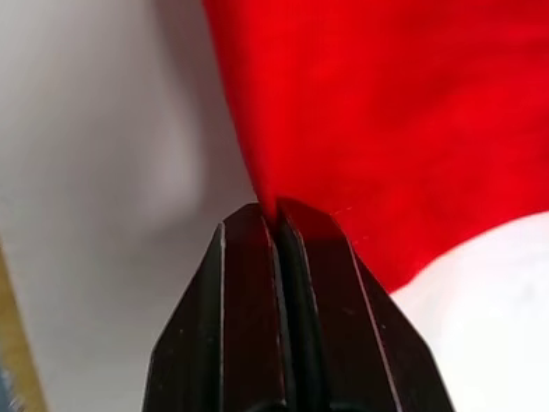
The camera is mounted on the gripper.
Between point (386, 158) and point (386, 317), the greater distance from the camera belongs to point (386, 158).
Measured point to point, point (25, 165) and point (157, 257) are 3 cm apart.
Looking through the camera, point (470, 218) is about 12 cm away.
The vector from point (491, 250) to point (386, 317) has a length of 6 cm.
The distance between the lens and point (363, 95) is 11 cm.
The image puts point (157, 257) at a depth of 11 cm.
